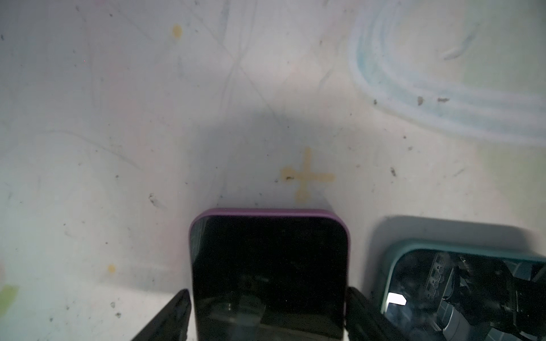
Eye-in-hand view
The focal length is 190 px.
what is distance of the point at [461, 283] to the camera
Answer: 0.085 m, roughly.
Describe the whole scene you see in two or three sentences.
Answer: I'm looking down at a whitish surface with scratches, dark specks and faint yellow marks, including a small cross. At the bottom, a dark object with a rounded purple rim sits between my dark gripper fingers, and a teal-rimmed object with a shiny, reflective inside area is at the lower right. A pale bluish curved band runs across the surface at the upper right.
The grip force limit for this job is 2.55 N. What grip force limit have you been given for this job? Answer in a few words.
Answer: 2.55 N
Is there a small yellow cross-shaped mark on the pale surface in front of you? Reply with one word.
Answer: Yes
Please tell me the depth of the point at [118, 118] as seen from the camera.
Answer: That's 0.092 m.
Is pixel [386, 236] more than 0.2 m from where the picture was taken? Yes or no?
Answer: No
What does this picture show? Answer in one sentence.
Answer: It shows a pale, scuffed surface with a dark object with a purple rim between my gripper's fingers and another dark, glossy object with a teal rim to the right.
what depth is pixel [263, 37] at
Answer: The depth is 0.082 m.
